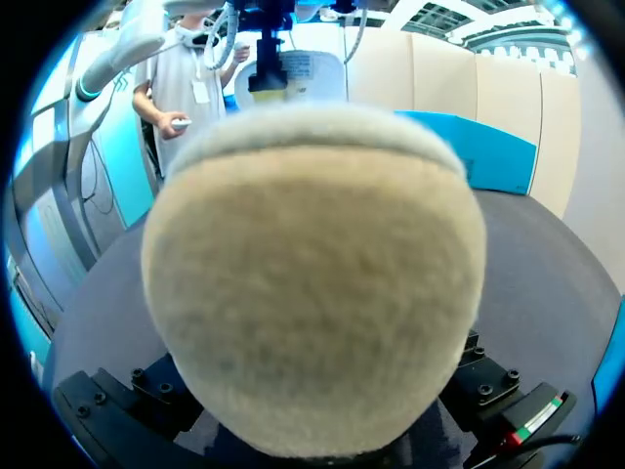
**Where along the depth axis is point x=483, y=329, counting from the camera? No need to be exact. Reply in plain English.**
Close to 4 inches.

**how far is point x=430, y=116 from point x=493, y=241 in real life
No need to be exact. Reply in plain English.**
Around 12 inches.

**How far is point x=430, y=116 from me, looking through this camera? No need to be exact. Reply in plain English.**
Point x=430, y=116 sits about 14 inches away.

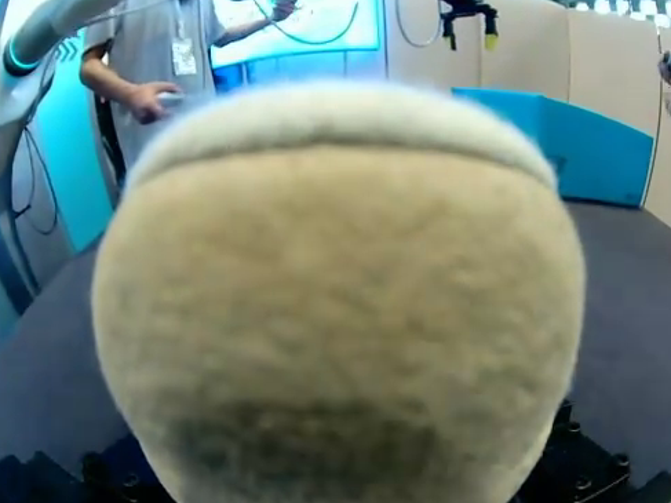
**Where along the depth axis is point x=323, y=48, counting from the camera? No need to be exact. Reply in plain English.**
Close to 58 inches.

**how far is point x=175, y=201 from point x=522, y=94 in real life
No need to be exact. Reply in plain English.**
Around 17 inches.

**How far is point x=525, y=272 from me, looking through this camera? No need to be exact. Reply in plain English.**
Point x=525, y=272 sits about 1 inch away.

